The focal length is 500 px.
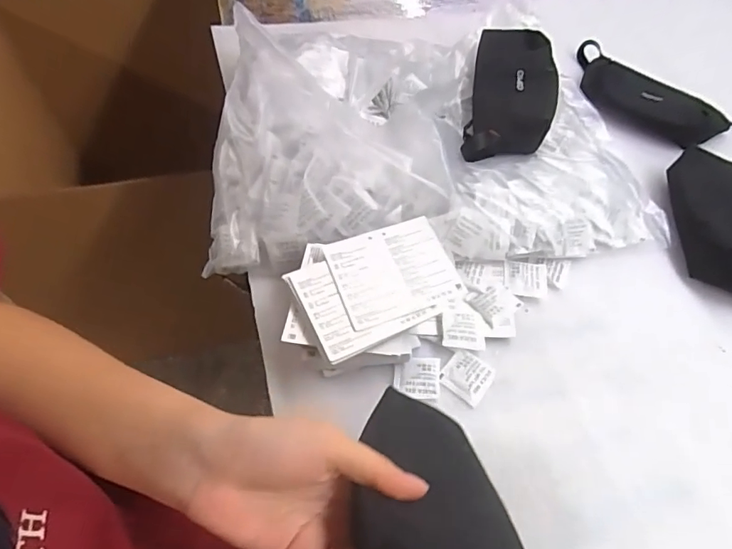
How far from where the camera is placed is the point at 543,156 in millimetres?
551

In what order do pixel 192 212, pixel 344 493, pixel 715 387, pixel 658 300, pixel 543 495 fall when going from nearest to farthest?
1. pixel 344 493
2. pixel 543 495
3. pixel 715 387
4. pixel 658 300
5. pixel 192 212

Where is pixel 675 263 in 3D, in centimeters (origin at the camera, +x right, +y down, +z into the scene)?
(32.0, -1.1, 50.3)

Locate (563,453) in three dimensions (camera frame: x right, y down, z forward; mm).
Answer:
(160, 145, 398)

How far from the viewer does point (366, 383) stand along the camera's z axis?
43.3 centimetres

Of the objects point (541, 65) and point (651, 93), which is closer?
point (541, 65)

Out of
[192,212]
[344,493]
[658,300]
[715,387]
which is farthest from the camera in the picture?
[192,212]

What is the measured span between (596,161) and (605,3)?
417mm

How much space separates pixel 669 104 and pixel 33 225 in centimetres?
85.8

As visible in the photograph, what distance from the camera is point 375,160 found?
48.0 cm

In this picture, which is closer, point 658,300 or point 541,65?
point 658,300

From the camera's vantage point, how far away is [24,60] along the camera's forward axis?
1225 millimetres

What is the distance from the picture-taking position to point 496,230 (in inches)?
18.65

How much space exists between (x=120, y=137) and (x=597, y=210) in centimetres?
130.6

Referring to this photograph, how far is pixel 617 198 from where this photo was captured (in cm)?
52.4

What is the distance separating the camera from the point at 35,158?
1.393 m

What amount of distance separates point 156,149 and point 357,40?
95.8 centimetres

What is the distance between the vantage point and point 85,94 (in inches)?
51.43

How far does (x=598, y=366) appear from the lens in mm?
445

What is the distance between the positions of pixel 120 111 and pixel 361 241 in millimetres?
1174

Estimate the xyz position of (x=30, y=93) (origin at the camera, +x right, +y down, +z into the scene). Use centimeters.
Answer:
(-82.9, -44.9, 128.5)

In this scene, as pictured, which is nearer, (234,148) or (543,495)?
(543,495)

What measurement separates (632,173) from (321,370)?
40.7 cm
